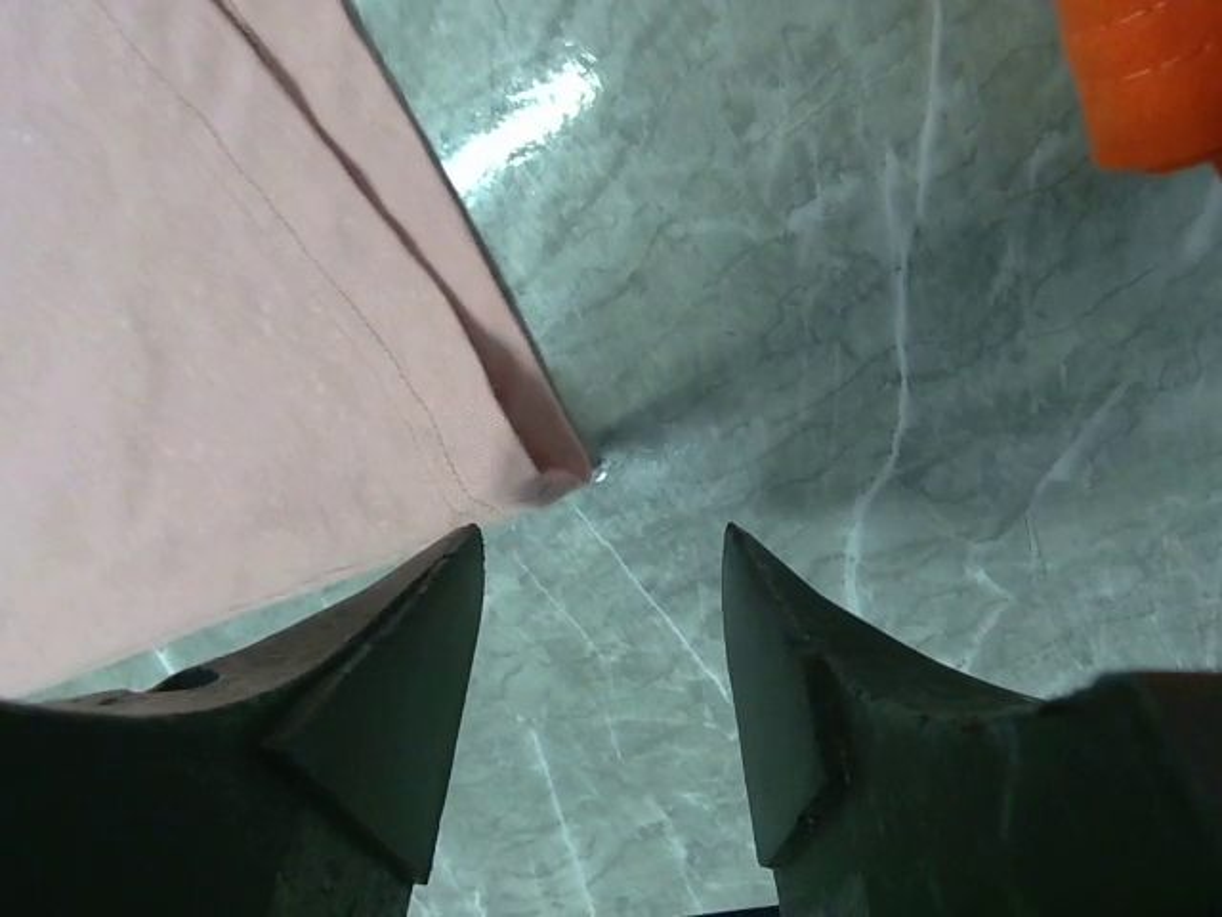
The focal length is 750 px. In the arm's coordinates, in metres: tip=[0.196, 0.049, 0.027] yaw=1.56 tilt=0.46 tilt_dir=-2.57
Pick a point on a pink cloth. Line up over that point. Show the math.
Pink cloth: pixel (273, 381)
Where the gripper would land: (627, 495)
Gap right in the image ≈ -0.085 m
Gap up in the image ≈ 0.019 m
Image right, in the arm's axes = (cos(yaw), sin(yaw)) = (cos(1.56), sin(1.56)) = (0.011, 1.000)
Image up, in the arm's axes = (-sin(yaw), cos(yaw)) = (-1.000, 0.011)
Move = gap right × image right + gap up × image up = -0.085 × (0.011, 1.000) + 0.019 × (-1.000, 0.011) = (-0.020, -0.085) m
Target = tip + move = (0.196, 0.049) + (-0.020, -0.085) = (0.176, -0.036) m
Distance to move = √((-0.020)² + (-0.085)²) = 0.087 m
Lined up before moving (within 0.02 m)? 0.087 ≥ 0.02, so no
